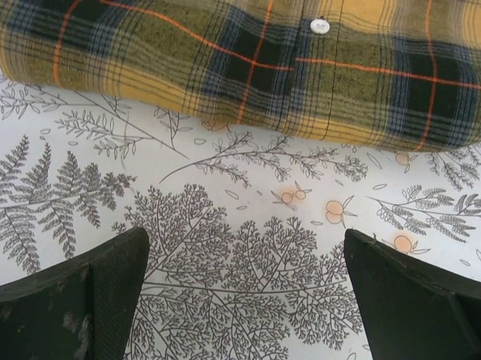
the plaid cloth seen at (253,66) depth along approach from the gripper tips = 0.103 m
sideways alignment to the plaid cloth seen at (253,66) = right 0.004 m
